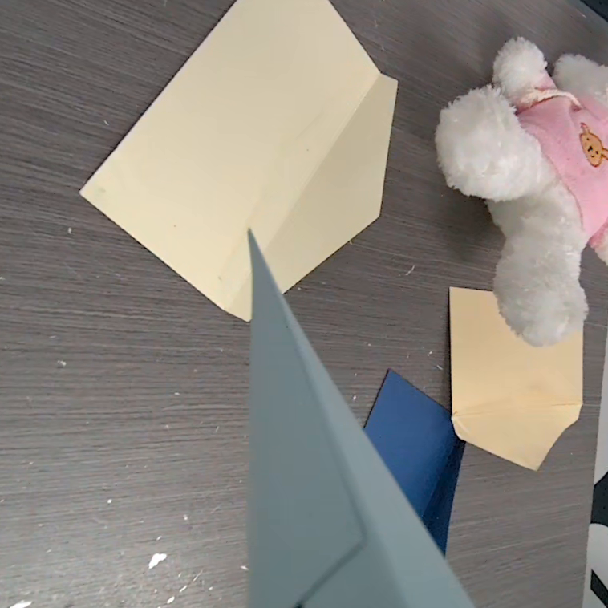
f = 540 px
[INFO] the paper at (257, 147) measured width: 15.2 centimetres
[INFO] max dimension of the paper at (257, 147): 21.7 centimetres
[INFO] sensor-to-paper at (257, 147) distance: 36.8 centimetres
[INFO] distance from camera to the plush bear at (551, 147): 45.2 centimetres
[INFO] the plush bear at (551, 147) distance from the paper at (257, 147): 24.6 centimetres
